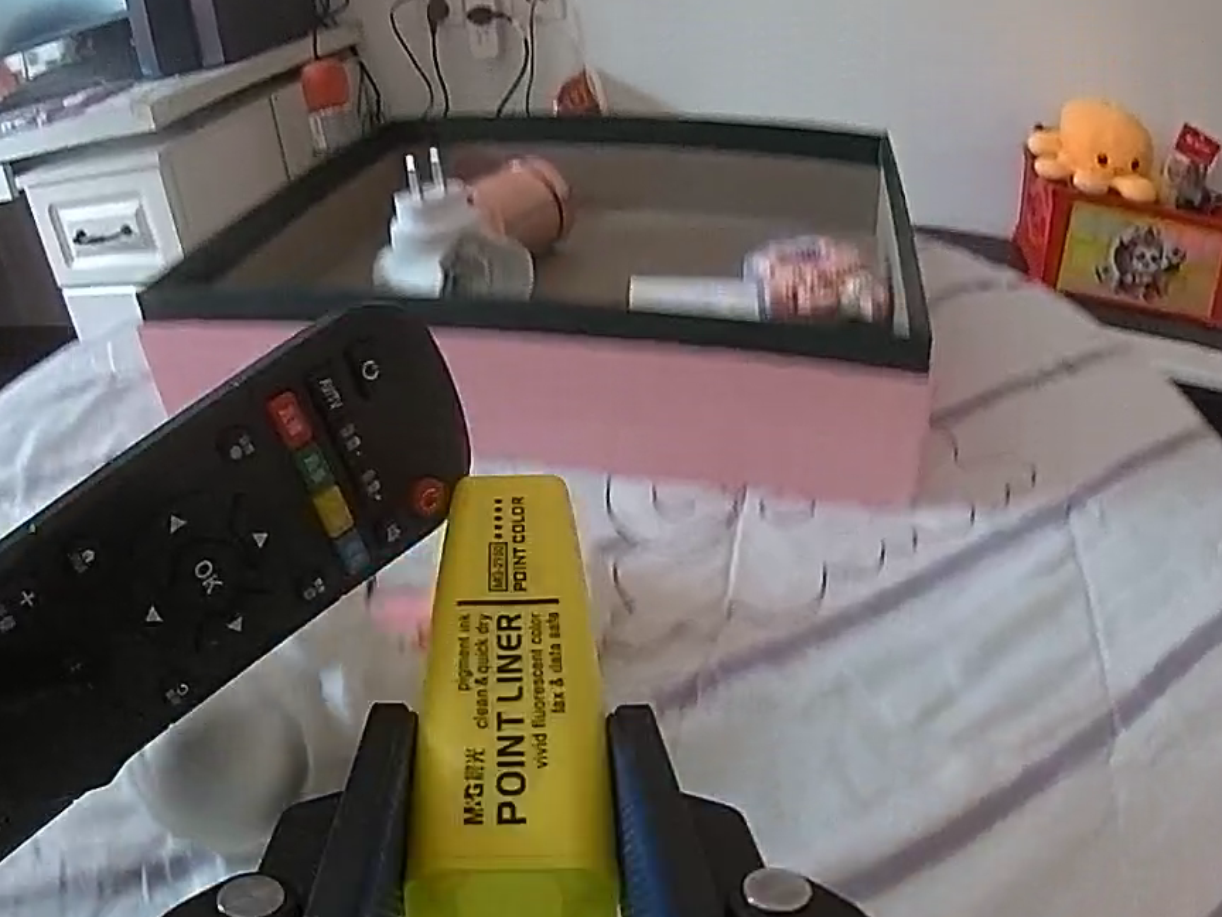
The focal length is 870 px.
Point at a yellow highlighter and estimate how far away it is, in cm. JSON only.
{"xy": [508, 878], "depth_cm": 9.0}
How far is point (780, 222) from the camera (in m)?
0.423
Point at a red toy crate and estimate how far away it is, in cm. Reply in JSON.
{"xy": [1153, 258], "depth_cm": 90.6}
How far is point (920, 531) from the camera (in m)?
0.238
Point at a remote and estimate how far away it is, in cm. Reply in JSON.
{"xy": [194, 551], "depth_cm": 13.1}
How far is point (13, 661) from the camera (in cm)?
11.5
